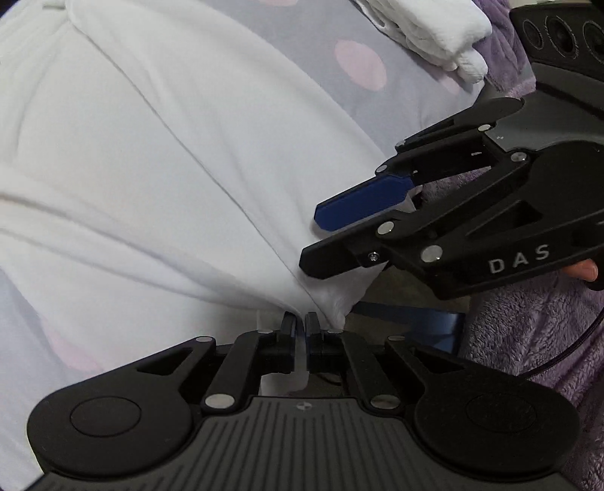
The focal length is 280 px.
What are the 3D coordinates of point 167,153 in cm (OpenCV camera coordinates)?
(-9.1, -6.6, 16.5)

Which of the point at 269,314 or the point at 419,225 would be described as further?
the point at 269,314

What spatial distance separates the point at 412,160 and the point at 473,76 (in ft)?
1.074

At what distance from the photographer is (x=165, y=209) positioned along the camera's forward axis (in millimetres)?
160

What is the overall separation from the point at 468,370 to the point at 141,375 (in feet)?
0.297

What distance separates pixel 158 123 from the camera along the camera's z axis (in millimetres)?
165

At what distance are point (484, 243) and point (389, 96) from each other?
0.809 ft

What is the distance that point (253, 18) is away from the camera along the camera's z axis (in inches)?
8.46

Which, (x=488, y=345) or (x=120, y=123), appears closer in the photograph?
(x=120, y=123)

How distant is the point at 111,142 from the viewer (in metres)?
0.151

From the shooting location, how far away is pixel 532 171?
72 mm

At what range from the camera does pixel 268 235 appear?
0.181 meters

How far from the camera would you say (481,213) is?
0.263 ft

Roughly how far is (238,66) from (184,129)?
0.080 metres

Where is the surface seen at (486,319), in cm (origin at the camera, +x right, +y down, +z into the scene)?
(17.2, 6.3, 22.0)

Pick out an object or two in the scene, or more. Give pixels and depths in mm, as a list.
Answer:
- white shirt (158, 159): 162 mm

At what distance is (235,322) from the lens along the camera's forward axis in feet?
0.541

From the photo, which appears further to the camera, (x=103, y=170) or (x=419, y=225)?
(x=103, y=170)
